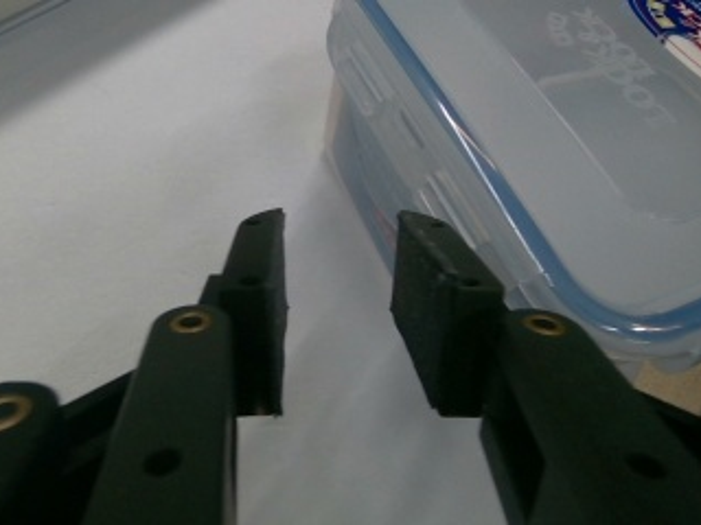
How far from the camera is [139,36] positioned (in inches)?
7.85

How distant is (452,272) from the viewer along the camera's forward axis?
0.083m

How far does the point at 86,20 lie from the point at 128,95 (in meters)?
0.051

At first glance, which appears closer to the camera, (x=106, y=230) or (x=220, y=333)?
(x=220, y=333)

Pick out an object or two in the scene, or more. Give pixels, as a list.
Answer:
- box wall (360, 141)

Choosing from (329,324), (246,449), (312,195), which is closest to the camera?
(246,449)

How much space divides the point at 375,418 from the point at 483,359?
6.4 cm

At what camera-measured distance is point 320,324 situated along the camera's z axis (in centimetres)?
14.8

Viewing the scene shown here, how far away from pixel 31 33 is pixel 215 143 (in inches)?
3.87

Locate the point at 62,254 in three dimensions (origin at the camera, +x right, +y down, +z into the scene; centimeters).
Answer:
(-9.2, -0.2, 14.3)

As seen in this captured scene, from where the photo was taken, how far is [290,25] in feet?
0.723

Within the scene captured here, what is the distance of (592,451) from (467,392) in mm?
32

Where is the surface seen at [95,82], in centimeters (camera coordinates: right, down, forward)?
(-10.3, -7.3, 18.2)

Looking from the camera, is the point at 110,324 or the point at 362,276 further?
the point at 362,276

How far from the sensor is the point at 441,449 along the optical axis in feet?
0.449

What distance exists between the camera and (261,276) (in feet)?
0.275

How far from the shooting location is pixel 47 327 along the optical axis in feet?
0.432

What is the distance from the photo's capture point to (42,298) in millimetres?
135
